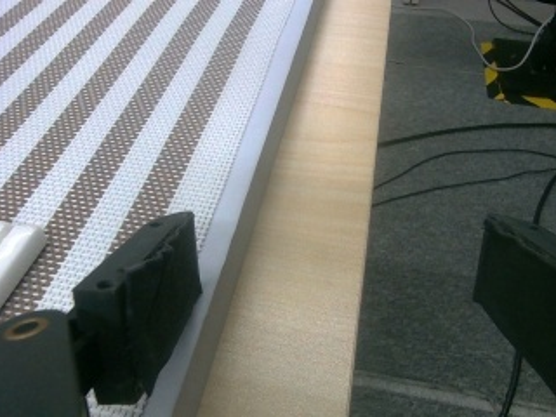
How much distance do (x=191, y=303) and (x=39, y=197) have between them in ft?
0.231

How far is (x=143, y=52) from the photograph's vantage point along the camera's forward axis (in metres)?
0.171

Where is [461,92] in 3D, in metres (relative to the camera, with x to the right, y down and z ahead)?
(0.571, -0.360, 1.136)

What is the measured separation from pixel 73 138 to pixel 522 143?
1.150 metres

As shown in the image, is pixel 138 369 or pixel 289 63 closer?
pixel 138 369

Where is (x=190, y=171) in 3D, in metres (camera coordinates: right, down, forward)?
(-0.029, -0.013, 0.129)

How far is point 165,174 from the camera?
12.9cm

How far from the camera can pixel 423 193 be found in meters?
0.915

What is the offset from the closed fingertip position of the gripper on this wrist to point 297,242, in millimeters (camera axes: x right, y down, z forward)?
(-9, 5, 21)

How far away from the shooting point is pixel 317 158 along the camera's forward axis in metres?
0.155

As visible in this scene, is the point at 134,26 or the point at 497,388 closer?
the point at 134,26

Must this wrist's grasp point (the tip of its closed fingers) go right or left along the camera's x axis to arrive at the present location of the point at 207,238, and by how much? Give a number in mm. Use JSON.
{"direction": "left", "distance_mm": 37}

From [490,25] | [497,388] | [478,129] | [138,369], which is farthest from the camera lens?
[490,25]

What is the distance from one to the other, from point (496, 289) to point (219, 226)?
76 millimetres

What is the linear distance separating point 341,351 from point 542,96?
134.3 cm

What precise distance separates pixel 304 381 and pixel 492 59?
144.7cm

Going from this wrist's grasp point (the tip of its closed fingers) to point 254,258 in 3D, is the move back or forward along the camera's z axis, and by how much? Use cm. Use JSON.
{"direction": "forward", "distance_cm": 1.8}

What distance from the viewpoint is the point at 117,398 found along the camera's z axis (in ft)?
0.216

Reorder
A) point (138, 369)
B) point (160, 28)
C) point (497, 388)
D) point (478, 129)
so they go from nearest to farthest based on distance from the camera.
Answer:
point (138, 369)
point (160, 28)
point (497, 388)
point (478, 129)

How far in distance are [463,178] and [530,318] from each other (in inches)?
38.17

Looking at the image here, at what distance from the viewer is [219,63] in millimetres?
164

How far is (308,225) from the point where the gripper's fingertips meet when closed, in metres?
0.025

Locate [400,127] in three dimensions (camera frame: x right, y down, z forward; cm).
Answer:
(35.3, -23.2, 106.4)

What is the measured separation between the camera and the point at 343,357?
0.109 meters

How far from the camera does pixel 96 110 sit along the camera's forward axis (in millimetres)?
150

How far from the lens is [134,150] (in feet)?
0.446

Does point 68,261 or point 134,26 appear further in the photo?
point 134,26
